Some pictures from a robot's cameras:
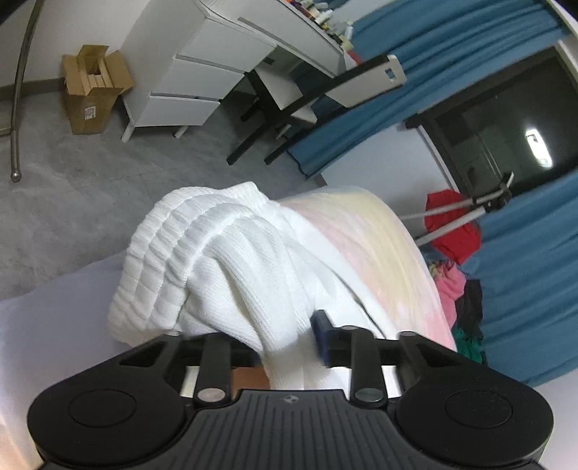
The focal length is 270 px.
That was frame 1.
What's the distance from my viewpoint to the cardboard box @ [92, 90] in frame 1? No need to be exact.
about 24 inches

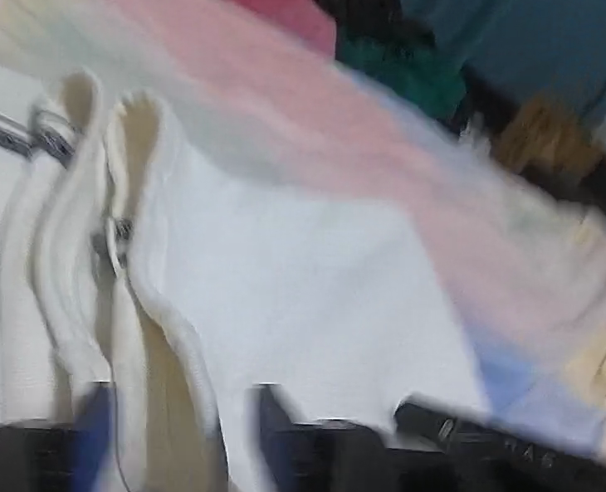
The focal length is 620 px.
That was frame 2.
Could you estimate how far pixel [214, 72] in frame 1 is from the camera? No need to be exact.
about 32 inches

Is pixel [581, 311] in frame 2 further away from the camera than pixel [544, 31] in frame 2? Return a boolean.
false

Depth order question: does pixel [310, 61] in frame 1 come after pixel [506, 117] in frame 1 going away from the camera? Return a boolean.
false

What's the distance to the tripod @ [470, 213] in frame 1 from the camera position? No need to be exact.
about 43 inches

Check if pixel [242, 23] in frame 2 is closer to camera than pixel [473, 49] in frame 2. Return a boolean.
true

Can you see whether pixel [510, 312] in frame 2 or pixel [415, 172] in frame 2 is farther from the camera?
pixel [415, 172] in frame 2

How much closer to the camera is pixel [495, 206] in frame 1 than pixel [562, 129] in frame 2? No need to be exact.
33 inches

